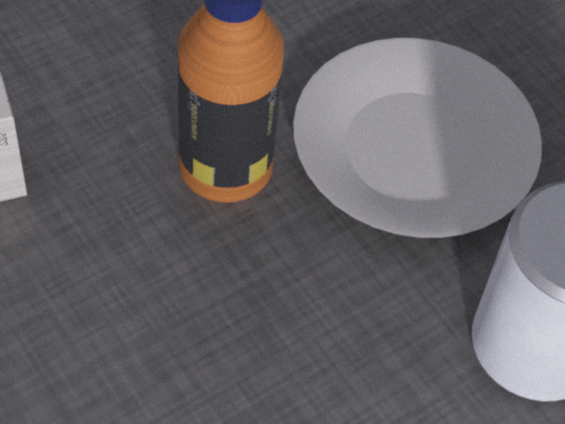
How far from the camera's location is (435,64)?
82.7cm

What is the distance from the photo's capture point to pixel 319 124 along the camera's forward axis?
2.609 feet

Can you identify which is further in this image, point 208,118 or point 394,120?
point 394,120

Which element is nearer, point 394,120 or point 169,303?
point 169,303

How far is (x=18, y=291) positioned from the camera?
734 millimetres

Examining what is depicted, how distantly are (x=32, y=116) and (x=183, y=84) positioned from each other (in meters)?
0.136

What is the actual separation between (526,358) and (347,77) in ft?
0.742

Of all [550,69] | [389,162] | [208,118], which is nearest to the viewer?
[208,118]

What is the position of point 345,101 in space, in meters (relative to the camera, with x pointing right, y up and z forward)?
(0.039, 0.068, 0.812)

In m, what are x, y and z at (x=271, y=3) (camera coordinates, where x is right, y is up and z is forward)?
(-0.007, 0.136, 0.864)

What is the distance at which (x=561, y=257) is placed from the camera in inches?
25.07

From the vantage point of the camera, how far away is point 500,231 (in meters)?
0.776

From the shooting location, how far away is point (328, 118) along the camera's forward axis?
0.801 m

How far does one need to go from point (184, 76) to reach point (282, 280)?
0.131 metres

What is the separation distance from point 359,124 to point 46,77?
0.197m

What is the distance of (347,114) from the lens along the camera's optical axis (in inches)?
31.86

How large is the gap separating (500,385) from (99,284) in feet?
0.750

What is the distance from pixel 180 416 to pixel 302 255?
4.79 inches

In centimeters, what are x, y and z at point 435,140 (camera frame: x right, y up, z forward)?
(9.4, 4.3, 80.5)

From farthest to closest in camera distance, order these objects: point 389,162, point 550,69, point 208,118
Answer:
point 550,69 > point 389,162 > point 208,118

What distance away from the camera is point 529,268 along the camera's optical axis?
2.080ft

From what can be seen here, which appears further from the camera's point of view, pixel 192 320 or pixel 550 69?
pixel 550 69

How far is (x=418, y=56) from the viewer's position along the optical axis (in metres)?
0.828
